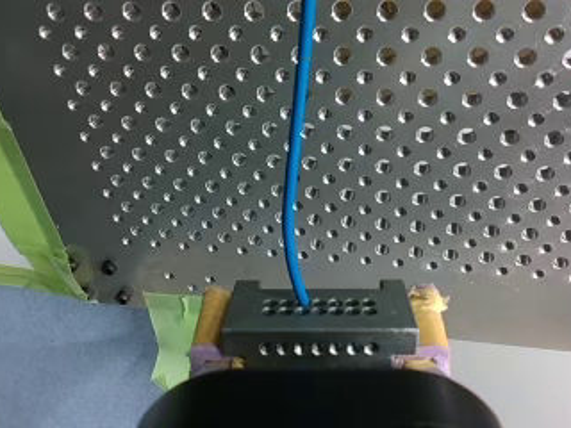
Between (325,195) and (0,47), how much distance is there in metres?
0.186

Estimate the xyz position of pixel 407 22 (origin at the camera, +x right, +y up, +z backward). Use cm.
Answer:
(5.3, 8.4, -23.5)

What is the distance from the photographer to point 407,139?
0.889ft

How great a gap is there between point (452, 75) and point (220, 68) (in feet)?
0.366

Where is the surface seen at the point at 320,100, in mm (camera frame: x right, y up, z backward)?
(17, 56, -268)

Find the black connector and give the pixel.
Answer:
(320,337)

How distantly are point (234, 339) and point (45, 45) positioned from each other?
238 millimetres

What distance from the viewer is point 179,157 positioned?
1.018ft

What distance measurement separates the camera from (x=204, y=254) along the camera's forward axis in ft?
1.168

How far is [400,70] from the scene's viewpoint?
0.816ft

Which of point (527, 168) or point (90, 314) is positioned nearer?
point (527, 168)

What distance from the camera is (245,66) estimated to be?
0.873ft

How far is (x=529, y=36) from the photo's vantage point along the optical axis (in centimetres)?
22.7

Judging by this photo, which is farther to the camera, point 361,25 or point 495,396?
point 495,396

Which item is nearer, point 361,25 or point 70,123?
point 361,25

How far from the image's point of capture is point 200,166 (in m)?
0.311

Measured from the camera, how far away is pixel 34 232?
38.0cm

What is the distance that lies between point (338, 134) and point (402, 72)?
0.047 meters

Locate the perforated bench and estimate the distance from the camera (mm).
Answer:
[513,179], 271 mm

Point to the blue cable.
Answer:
[293,159]
